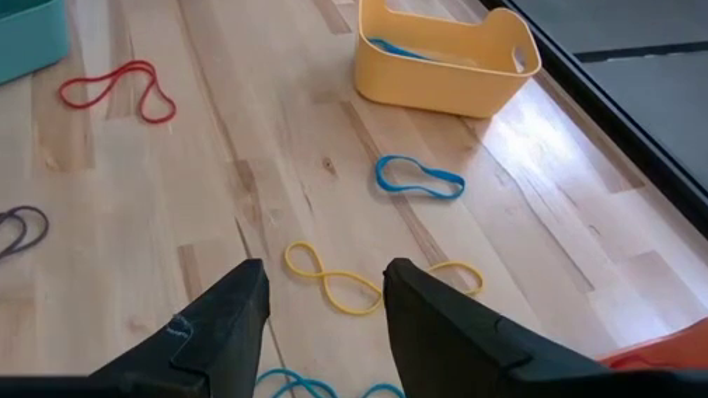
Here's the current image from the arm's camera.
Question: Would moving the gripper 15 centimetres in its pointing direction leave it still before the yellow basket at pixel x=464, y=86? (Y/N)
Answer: Y

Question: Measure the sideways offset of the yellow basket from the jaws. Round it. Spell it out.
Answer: thirteen centimetres right

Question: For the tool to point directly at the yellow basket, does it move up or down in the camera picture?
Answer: up

